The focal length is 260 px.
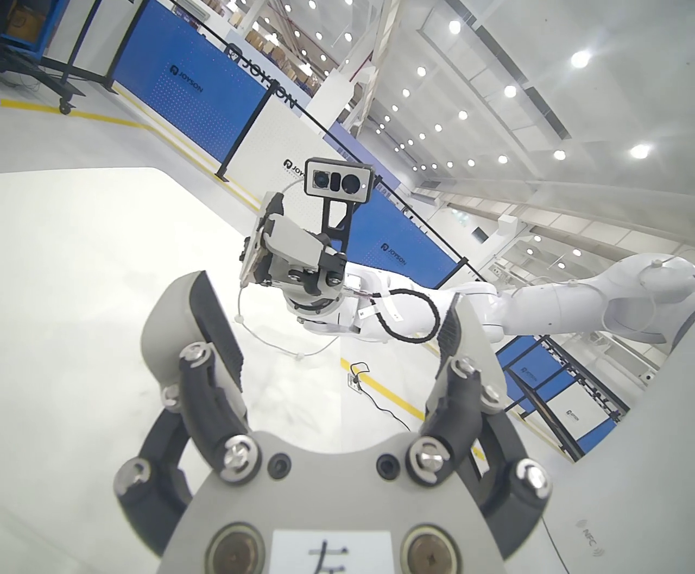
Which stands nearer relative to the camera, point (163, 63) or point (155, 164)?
point (155, 164)

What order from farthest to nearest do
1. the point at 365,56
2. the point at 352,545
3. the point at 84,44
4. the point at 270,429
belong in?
1. the point at 365,56
2. the point at 84,44
3. the point at 270,429
4. the point at 352,545

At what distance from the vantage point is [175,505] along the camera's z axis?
58 mm

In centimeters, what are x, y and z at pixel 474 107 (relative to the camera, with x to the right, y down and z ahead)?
(256.5, -338.0, 469.7)

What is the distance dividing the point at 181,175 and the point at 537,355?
4.94 m

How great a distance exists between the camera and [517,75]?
3714 mm

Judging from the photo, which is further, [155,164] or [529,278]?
[529,278]

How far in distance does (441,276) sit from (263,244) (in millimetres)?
3332

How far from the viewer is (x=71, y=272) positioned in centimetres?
27.5

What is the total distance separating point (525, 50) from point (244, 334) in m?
5.23

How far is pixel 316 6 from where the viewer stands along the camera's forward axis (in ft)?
15.92

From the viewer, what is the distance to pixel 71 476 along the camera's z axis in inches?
6.64

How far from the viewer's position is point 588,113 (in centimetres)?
339.3

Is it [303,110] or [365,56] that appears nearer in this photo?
[303,110]

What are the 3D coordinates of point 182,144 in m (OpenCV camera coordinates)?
(-1.729, -1.580, 2.794)

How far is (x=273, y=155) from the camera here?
9.138 ft

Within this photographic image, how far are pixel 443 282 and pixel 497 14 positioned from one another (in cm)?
371.0

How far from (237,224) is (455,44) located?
4.67 meters

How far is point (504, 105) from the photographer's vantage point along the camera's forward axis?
4282 mm

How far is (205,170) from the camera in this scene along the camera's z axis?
276.4 cm

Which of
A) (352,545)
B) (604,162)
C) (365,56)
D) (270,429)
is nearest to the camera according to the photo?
(352,545)

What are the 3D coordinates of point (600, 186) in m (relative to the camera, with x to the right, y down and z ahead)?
(4.486, -1.723, 4.106)

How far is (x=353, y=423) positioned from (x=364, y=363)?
60.6 cm
